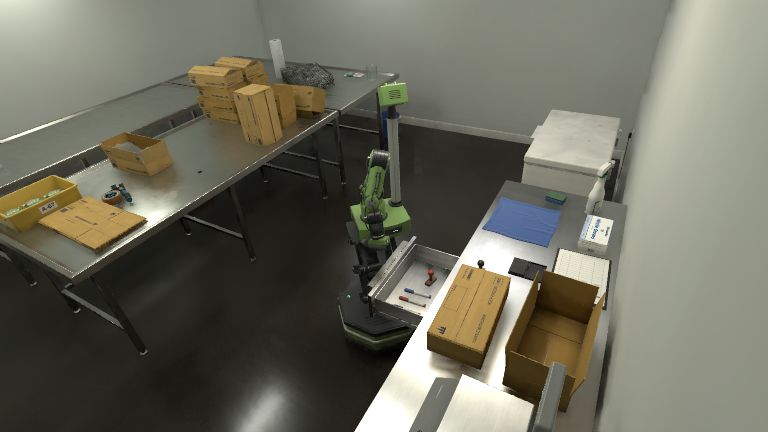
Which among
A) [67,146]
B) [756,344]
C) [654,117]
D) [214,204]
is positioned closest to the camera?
[756,344]

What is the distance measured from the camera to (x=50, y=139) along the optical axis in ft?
11.504

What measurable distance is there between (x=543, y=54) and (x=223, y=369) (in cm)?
404.7

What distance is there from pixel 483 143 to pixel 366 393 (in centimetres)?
337.0

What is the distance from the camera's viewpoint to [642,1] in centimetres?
360.3

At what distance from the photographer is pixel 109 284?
3.259m

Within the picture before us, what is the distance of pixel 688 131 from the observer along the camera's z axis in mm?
1083

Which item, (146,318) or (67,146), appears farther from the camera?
(67,146)

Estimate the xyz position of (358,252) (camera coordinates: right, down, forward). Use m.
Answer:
(-0.152, 0.217, 2.455)

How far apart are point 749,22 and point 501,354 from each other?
1.161m

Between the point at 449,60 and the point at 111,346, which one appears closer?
the point at 111,346

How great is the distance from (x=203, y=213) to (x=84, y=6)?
224.0 cm

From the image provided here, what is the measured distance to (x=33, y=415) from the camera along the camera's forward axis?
2.389 metres

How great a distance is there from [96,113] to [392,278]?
3.658 m

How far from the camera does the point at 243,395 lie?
2.415 m

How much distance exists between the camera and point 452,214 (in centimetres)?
375.3

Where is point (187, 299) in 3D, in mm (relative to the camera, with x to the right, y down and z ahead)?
(-1463, 622, 3075)

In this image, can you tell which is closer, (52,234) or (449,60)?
(52,234)

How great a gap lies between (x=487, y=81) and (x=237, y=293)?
345.0 cm

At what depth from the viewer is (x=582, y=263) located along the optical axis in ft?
6.086

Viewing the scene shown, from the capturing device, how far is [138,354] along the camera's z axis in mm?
2696

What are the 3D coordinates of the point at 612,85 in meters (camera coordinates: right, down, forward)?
(2.245, -1.282, 4.060)

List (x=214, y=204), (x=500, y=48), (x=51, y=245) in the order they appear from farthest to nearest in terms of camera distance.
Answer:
(x=500, y=48)
(x=214, y=204)
(x=51, y=245)
